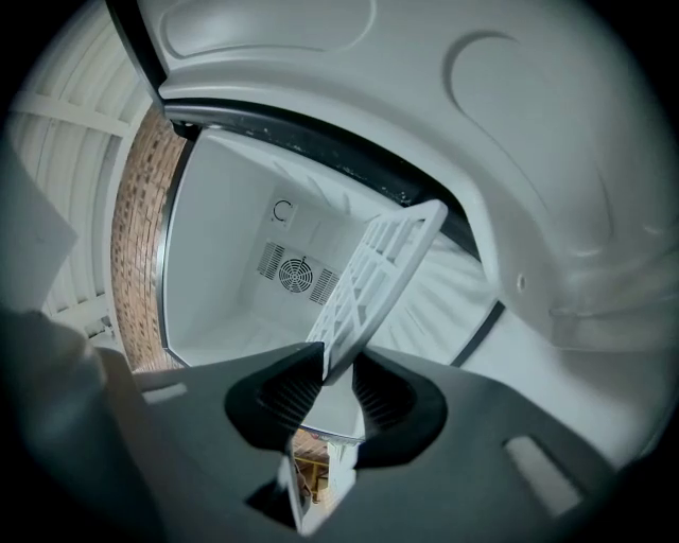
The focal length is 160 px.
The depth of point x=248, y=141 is 11.4 centimetres.
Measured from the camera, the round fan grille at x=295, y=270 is 36.6 centimetres away.
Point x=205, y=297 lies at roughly 26.0 centimetres from the camera.
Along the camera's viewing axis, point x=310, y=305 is 38.8 centimetres out.
